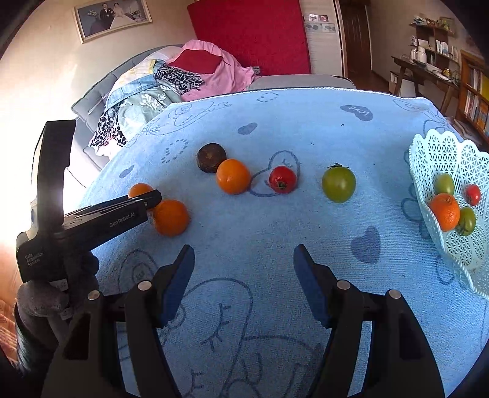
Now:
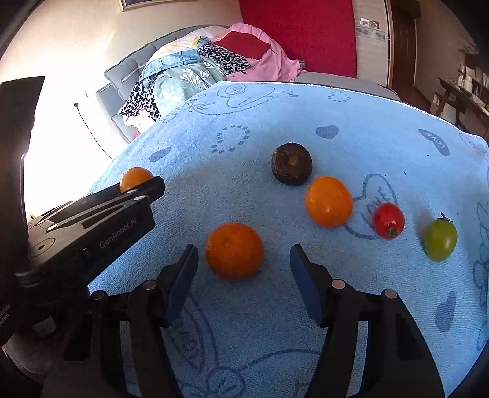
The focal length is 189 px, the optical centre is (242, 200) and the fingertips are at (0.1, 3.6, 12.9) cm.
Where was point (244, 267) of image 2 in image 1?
[174, 224]
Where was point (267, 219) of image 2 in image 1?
[194, 196]
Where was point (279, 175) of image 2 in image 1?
[202, 167]
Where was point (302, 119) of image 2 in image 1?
[229, 124]
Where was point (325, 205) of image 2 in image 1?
[226, 178]
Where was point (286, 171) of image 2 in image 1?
[206, 163]
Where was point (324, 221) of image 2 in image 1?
[228, 189]
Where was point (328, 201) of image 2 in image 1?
[227, 175]
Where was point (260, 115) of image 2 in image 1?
[197, 128]
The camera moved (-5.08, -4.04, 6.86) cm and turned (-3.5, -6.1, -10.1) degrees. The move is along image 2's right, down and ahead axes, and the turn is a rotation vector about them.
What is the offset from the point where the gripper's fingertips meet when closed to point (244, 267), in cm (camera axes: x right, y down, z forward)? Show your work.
Same point in image 1: (174, 224)
Lens distortion: small
With the camera's turn undone = (174, 224) rotated by (3.5, 6.1, 10.1) degrees = (194, 202)
Disparity in y = 202 − 267 = -65 px
Pixels from centre = 202 − 200 = 2 px
Depth = (focal length × move down − pixels from centre × move ahead) / disparity = (189 × (-4.04) − 2 × 6.86) / (-65) = (-763.56 − 13.72) / (-65) = -777.28 / (-65) = 12.0 cm
Right of the camera = (x − centre x) × depth / focal length = (244 − 242) × 12.0 / 189 = 0.1 cm
Down from the camera = (y − centre y) × depth / focal length = (267 − 200) × 12.0 / 189 = 4.3 cm
Offset = (right, down, depth) − fingertips = (0.1, 4.3, 12.0) − (0.1, 3.6, 12.9) = (0.0, 0.7, -0.9) cm
Would closing now pinch that exact spot? yes
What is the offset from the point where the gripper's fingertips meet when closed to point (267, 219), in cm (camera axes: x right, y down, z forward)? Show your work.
Same point in image 1: (194, 196)
Lens distortion: small
With the camera's turn undone = (194, 196) rotated by (3.5, 6.1, 10.1) degrees = (217, 178)
Disparity in x = 217 − 267 = -50 px
Pixels from centre = 217 − 242 = -25 px
Depth = (focal length × move right − pixels from centre × move ahead) / disparity = (189 × (-5.08) − (-25) × 6.86) / (-50) = (-960.12 − (-171.5)) / (-50) = -788.62 / (-50) = 15.8 cm
Right of the camera = (x − centre x) × depth / focal length = (267 − 242) × 15.8 / 189 = 2.1 cm
Down from the camera = (y − centre y) × depth / focal length = (219 − 200) × 15.8 / 189 = 1.6 cm
Offset = (right, down, depth) − fingertips = (2.1, 1.6, 15.8) − (0.1, 3.6, 12.9) = (2.0, -2.0, 2.9) cm
Would closing now pinch that exact spot? no
